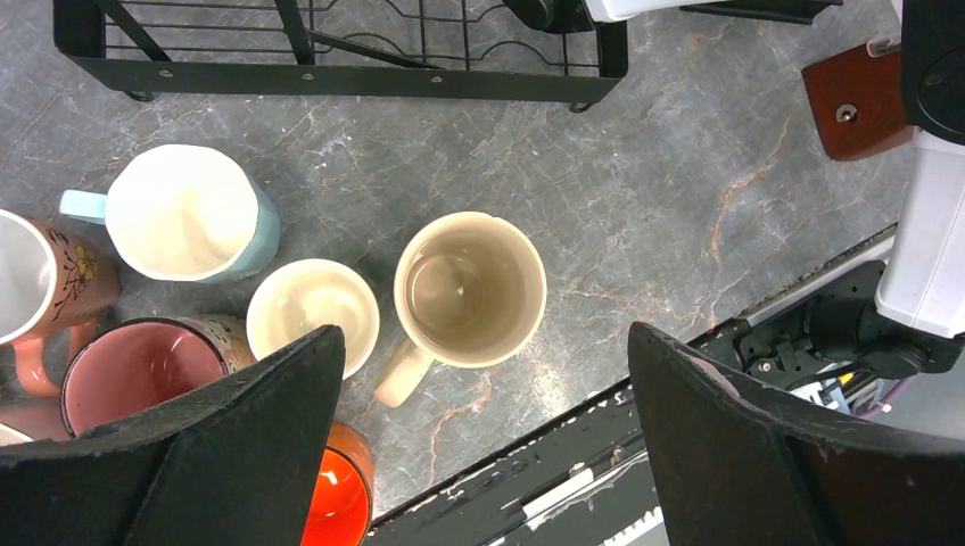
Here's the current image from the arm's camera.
I want to know the distance between the gripper fingertips and the beige cup seen at (470, 275). (in millimetres)
277
I want to know how far the light blue cup seen at (186, 213) is from the camera. (in millimetres)
364
Quick sanity check: is the pink cup seen at (158, 357) closer than 150 millimeters to the end effector tips?
no
